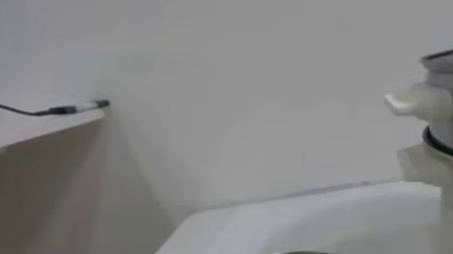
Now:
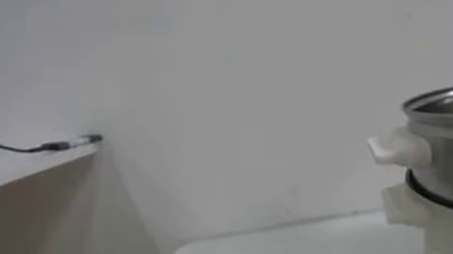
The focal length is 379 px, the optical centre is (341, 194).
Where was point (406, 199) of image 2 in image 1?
[424, 156]
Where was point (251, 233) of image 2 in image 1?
[260, 203]
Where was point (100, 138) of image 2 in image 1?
[107, 103]
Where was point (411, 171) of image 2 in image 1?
[429, 130]
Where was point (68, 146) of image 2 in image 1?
[75, 110]
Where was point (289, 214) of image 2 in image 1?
[299, 183]
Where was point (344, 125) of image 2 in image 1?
[356, 92]
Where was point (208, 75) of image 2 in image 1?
[217, 38]
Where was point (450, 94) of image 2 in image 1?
out of view
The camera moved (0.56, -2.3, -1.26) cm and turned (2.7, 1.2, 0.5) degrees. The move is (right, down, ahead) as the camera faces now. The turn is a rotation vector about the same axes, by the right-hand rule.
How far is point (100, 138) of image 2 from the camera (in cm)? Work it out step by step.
Same point in image 1: (107, 103)
Lens distortion: small
With the camera's turn undone = (107, 103) rotated by (-2.7, -1.2, -0.5) degrees = (98, 123)
Disparity in y = 123 - 138 = -15 px
Pixels from centre = 123 - 194 = -71 px
Depth = (focal length * move down - pixels from centre * move ahead) / disparity = (379 * (-2.3) - (-71) * (-1.26)) / (-15) = (-871.7 - 89.46) / (-15) = -961.16 / (-15) = 64.1 cm
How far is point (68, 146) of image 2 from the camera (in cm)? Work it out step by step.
Same point in image 1: (75, 110)
Lens distortion: small
With the camera's turn undone = (75, 110) rotated by (-2.7, -1.2, -0.5) degrees = (65, 130)
Disparity in y = 130 - 146 = -16 px
Pixels from centre = 130 - 194 = -64 px
Depth = (focal length * move down - pixels from centre * move ahead) / disparity = (379 * (-2.3) - (-64) * (-1.26)) / (-16) = (-871.7 - 80.64) / (-16) = -952.34 / (-16) = 59.5 cm
